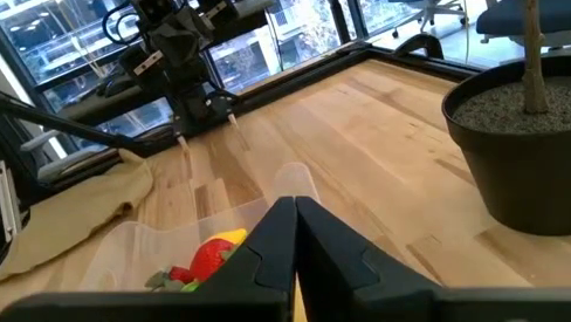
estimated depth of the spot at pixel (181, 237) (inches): 15
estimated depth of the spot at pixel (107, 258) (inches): 13
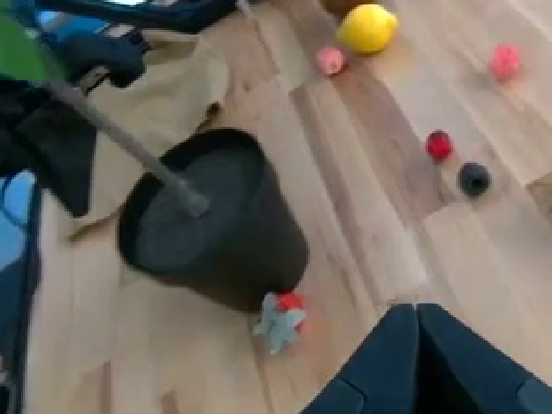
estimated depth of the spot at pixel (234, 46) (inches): 27
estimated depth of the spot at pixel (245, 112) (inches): 24
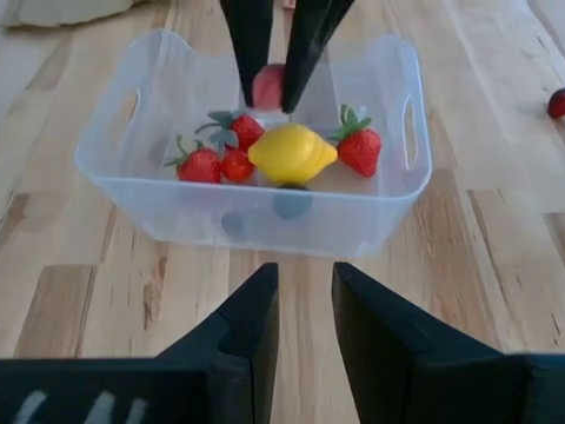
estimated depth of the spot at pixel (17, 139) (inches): 13
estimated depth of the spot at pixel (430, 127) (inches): 13
